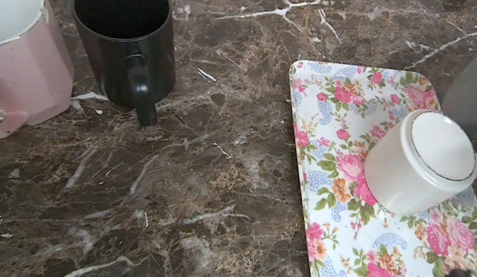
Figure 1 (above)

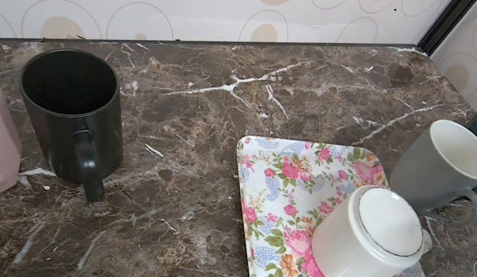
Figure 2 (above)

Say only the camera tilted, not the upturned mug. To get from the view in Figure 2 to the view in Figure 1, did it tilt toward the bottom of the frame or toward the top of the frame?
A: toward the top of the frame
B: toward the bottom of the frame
B
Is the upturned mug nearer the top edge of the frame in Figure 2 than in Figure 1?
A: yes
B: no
B
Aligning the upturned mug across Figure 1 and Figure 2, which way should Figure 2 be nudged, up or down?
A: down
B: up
B
